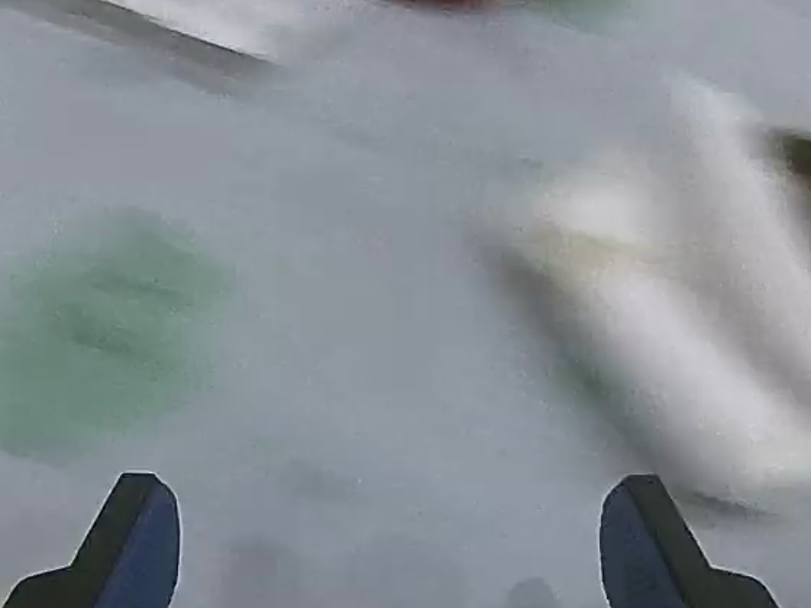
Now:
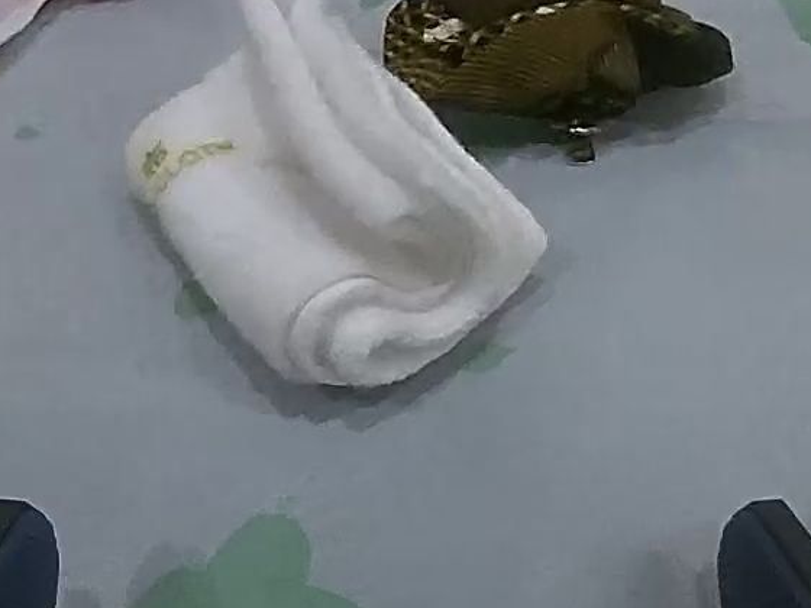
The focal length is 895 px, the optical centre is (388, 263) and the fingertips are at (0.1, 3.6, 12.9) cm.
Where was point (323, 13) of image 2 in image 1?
[749, 159]
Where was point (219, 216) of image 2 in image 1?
[664, 327]
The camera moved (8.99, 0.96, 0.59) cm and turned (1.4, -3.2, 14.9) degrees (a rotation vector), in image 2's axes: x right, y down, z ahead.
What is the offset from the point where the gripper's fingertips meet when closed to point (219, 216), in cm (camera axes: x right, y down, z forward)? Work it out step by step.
Match in image 1: (664, 327)
Lens distortion: small
With the camera's turn undone = (664, 327) rotated by (-1.4, 3.2, -14.9) degrees = (730, 269)
Disparity in x = 730 − 219 = 511 px
Pixels from centre = 730 − 388 = 342 px
Depth = (focal length × move right − pixels from centre × move ahead) ÷ disparity = (895 × 8.99 − 342 × 0.59) ÷ 511 = (8046.05 − 201.78) ÷ 511 = 7844.27 ÷ 511 = 15.4 cm
Right of the camera = (x − centre x) × depth ÷ focal length = (219 − 388) × 15.4 ÷ 895 = -2.9 cm
Down from the camera = (y − centre y) × depth ÷ focal length = (216 − 263) × 15.4 ÷ 895 = -0.8 cm
Offset = (right, down, depth) − fingertips = (-2.9, -0.8, 15.4) − (0.1, 3.6, 12.9) = (-3.0, -4.4, 2.5) cm
Between the fingers? no
